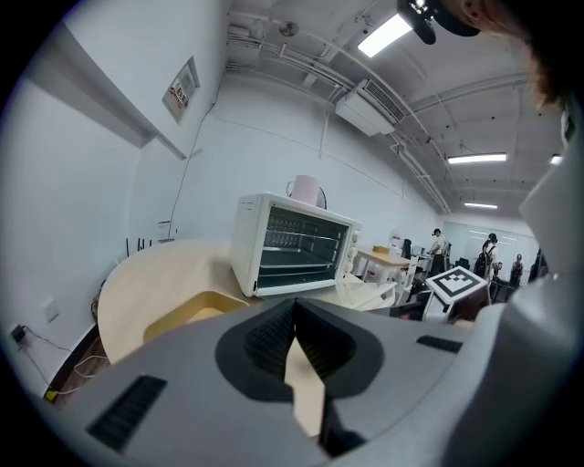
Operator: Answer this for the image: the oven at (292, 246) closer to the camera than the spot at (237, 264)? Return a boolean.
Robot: false
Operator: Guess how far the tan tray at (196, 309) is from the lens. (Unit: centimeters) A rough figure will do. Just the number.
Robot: 21
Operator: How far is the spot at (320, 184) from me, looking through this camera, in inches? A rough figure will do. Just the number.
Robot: 81
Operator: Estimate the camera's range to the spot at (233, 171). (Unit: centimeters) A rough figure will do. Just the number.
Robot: 160
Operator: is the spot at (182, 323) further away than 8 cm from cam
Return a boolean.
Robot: true
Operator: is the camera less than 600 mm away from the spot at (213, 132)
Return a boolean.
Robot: false
